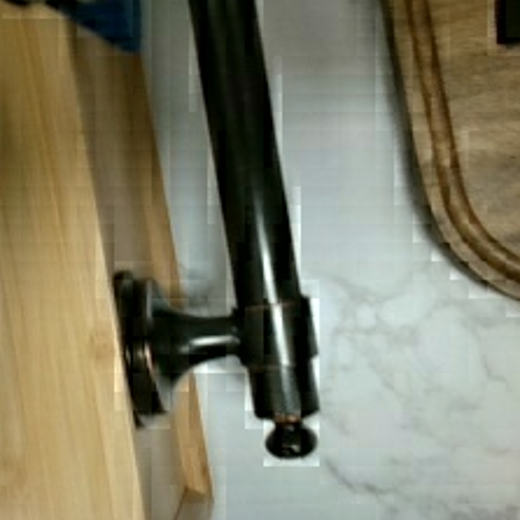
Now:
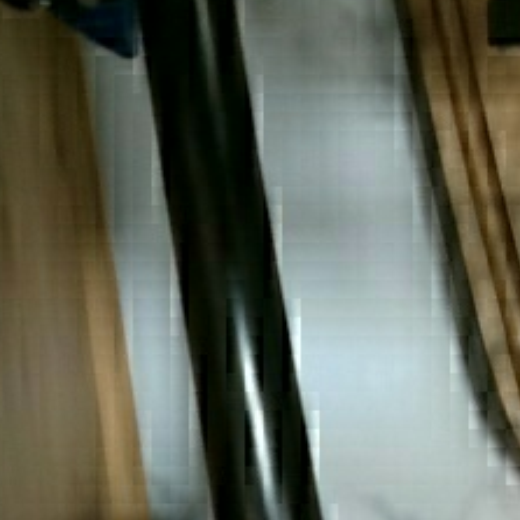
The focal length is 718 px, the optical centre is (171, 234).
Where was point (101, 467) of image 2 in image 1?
[151, 248]
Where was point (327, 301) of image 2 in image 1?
[312, 141]
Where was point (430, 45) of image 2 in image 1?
out of view
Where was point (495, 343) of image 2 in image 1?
[426, 161]
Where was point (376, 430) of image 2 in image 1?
[344, 231]
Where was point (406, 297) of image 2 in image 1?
[370, 136]
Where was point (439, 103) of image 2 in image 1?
out of view
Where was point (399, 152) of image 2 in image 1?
[370, 28]
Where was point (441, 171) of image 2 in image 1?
[398, 41]
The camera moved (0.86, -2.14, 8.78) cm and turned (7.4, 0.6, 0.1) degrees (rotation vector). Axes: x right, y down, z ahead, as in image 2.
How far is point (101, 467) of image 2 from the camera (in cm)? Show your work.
Same point in image 1: (151, 248)
Lens distortion: small
With the camera's turn undone = (151, 248) rotated by (-7.4, -0.6, -0.1) degrees = (143, 342)
Shift in y = 342 - 467 = -125 px
Pixels from centre = 342 - 234 = 108 px
Depth = (focal length · move down - pixels from centre · move ahead) / shift = (718 · (-2.14) - 108 · 8.78) / (-125) = (-1536.52 - 948.24) / (-125) = -2484.76 / (-125) = 19.9 cm
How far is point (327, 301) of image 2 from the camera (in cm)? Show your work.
Same point in image 1: (312, 141)
Lens distortion: small
With the camera's turn undone = (312, 141) rotated by (-7.4, -0.6, -0.1) degrees = (303, 234)
Shift in y = 234 - 301 = -67 px
Pixels from centre = 234 - 234 = 0 px
Depth = (focal length · move down - pixels from centre · move ahead) / shift = (718 · (-2.14) - 0 · 8.78) / (-67) = (-1536.52 - 0) / (-67) = -1536.52 / (-67) = 22.9 cm
